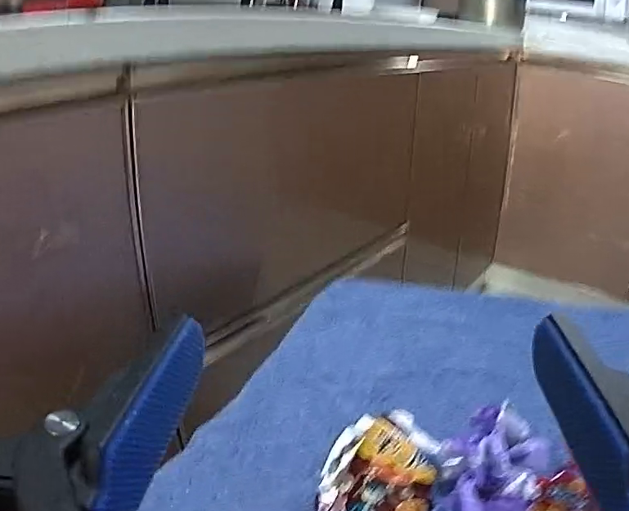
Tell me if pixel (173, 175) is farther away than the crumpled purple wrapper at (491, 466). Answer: Yep
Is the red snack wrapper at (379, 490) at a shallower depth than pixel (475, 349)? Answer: Yep
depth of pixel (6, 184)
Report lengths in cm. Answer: 37.2 centimetres, roughly.
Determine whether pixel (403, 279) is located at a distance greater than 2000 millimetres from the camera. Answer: Nope
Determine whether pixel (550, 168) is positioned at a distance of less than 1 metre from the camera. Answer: Nope
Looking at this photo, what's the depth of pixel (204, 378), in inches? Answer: Depth: 24.9 inches.
